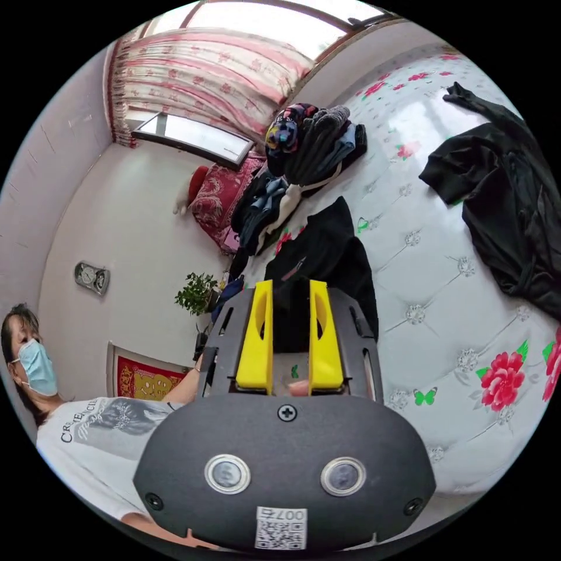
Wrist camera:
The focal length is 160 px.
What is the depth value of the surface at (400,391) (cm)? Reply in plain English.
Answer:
The camera is separated from the surface at (400,391) by 20.4 centimetres.
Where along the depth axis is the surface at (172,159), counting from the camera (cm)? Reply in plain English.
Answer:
In this image, the depth of the surface at (172,159) is roughly 153.4 centimetres.
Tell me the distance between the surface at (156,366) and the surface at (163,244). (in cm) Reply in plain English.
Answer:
Going straight from the surface at (156,366) to the surface at (163,244) covers 160.4 centimetres.
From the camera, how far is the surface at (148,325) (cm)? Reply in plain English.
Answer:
The z-distance from the camera to the surface at (148,325) is 154.5 centimetres.
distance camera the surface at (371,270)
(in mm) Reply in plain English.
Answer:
The camera sees the surface at (371,270) at a depth of 334 millimetres.
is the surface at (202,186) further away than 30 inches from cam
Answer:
Yes.
